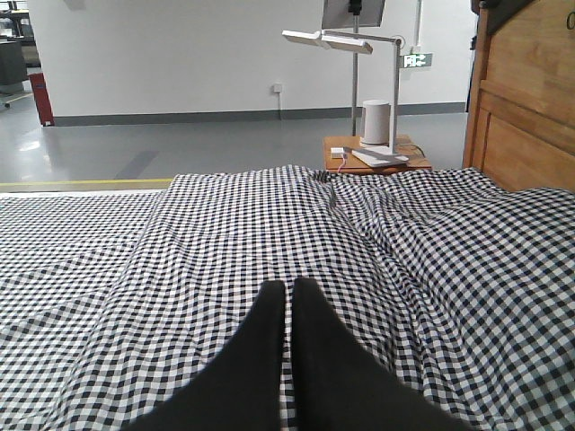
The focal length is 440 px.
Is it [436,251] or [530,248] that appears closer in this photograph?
[530,248]

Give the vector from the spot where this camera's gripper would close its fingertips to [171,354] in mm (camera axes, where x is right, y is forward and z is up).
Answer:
(-168, 521, -189)

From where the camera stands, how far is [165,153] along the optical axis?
3.84 metres

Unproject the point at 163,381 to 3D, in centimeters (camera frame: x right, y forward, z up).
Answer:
(-16.5, 59.4, -23.9)

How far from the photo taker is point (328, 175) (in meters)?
1.47

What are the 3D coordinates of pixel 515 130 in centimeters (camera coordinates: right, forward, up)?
(61.7, 121.2, 19.5)

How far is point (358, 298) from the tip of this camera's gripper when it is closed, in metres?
0.66

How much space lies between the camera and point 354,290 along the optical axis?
78.2 centimetres

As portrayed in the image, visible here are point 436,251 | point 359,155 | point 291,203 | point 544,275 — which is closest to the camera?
point 544,275

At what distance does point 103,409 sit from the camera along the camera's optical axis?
564 millimetres

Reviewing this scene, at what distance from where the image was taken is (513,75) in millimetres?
1208

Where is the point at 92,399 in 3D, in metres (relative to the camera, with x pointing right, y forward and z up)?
(-0.255, 0.580, -0.256)

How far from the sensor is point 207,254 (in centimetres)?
93.7

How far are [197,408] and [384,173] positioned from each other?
5.362 ft

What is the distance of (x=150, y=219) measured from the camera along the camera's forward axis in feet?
3.76

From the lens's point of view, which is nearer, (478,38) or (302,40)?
(478,38)

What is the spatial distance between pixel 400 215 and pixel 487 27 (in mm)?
710

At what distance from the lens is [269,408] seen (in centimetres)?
6.2

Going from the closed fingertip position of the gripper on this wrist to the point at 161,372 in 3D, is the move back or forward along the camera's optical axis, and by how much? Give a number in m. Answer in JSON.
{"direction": "forward", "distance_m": 0.490}

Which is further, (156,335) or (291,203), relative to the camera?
(291,203)

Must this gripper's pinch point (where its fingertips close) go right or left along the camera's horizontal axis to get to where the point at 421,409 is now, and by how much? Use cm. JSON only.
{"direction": "right", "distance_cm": 1.9}

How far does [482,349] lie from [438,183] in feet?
2.59

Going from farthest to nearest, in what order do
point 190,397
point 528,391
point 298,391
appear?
1. point 528,391
2. point 298,391
3. point 190,397

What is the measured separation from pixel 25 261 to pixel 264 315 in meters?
1.20

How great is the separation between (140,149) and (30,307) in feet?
10.54

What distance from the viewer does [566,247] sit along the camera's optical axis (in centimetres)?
68.7

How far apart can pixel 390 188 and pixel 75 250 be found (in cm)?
90.1
